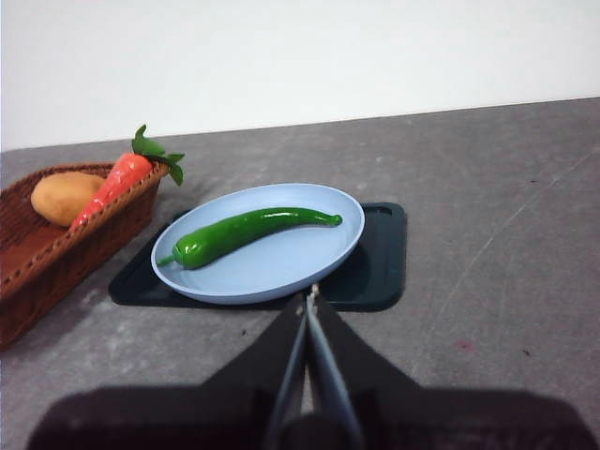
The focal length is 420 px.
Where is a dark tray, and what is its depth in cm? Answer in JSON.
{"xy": [380, 262], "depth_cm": 36.8}
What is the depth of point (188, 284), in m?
0.37
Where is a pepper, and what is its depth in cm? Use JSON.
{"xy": [252, 232], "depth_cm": 41.6}
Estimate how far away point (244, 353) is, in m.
0.09
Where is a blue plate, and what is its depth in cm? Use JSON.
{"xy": [282, 273], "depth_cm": 37.3}
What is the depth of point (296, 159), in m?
0.62
